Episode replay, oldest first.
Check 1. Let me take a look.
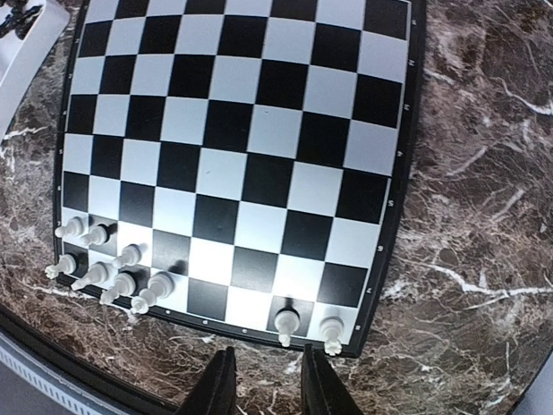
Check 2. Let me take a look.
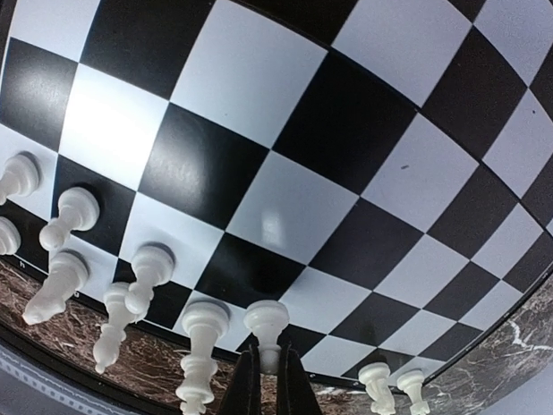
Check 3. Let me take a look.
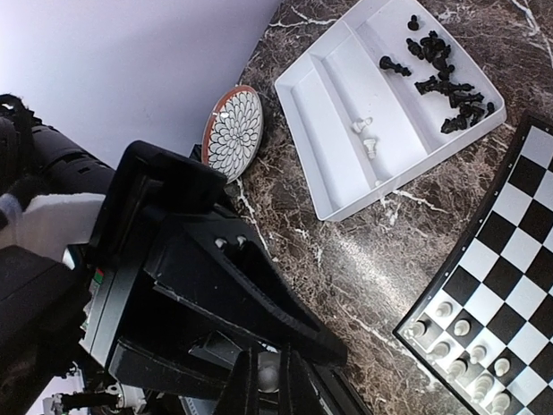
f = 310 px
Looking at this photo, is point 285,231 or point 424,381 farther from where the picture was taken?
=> point 285,231
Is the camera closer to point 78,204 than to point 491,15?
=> yes
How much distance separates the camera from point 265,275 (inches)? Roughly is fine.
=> 5in
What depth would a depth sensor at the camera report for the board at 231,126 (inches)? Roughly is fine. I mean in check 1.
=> 8in
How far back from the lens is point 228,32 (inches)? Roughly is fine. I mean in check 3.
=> 24in
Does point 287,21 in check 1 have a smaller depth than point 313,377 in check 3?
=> yes
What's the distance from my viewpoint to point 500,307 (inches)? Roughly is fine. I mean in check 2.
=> 5in
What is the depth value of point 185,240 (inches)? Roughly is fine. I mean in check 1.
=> 8in
